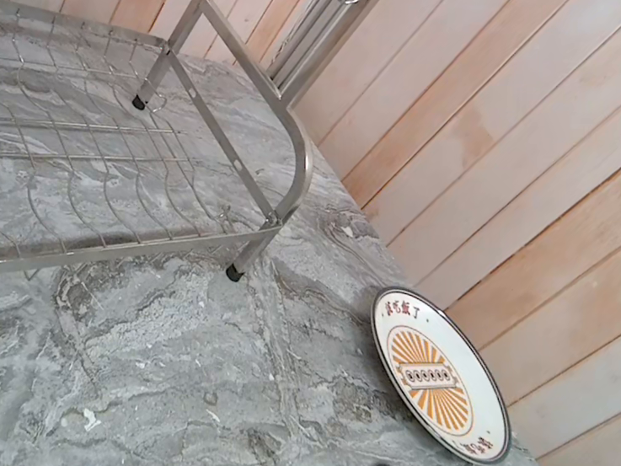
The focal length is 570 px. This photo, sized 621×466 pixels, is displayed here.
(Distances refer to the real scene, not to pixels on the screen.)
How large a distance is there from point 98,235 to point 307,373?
226 mm

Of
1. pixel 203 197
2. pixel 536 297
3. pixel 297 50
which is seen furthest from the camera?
pixel 297 50

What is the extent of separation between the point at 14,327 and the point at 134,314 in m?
0.097

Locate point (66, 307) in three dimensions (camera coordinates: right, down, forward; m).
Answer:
(-0.182, 0.052, 0.407)

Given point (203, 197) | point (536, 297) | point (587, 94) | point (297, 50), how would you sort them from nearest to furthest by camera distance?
point (203, 197)
point (587, 94)
point (536, 297)
point (297, 50)

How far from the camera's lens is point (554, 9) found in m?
0.736

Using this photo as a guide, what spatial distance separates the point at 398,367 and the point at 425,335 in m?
0.087

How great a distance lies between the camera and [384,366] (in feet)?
2.065

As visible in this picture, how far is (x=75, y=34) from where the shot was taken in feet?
2.038

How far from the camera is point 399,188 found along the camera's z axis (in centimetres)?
85.7

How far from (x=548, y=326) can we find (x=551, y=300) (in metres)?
0.031

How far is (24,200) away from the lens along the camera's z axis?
0.434 m

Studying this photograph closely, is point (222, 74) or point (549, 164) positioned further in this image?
point (222, 74)

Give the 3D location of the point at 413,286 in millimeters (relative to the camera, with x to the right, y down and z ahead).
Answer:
(130, 64, 800)

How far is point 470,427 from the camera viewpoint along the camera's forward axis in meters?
0.653

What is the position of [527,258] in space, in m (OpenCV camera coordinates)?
(0.267, 0.025, 0.774)

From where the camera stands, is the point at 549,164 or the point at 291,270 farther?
the point at 549,164

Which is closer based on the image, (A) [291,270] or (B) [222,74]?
(A) [291,270]

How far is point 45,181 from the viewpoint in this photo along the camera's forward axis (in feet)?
1.510

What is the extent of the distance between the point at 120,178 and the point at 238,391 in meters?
0.216

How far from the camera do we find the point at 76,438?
0.361 meters

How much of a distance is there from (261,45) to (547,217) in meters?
0.472

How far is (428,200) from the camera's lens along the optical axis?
32.90 inches
